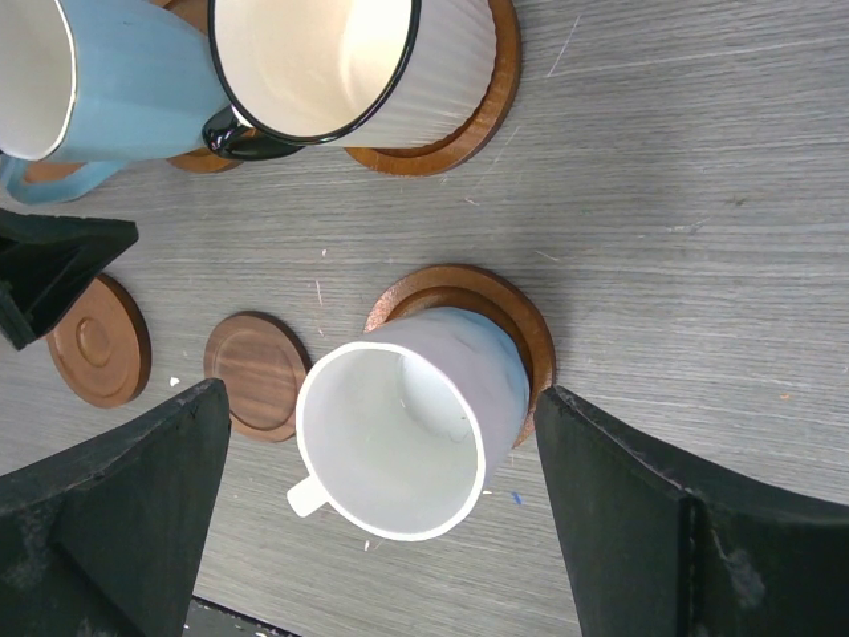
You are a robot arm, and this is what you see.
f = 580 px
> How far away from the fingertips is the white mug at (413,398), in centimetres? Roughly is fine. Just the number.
18
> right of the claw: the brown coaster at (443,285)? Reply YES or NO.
YES
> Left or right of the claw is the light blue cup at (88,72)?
left
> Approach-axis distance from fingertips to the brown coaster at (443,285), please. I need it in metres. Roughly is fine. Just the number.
0.13
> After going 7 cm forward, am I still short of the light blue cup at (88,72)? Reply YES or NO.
YES
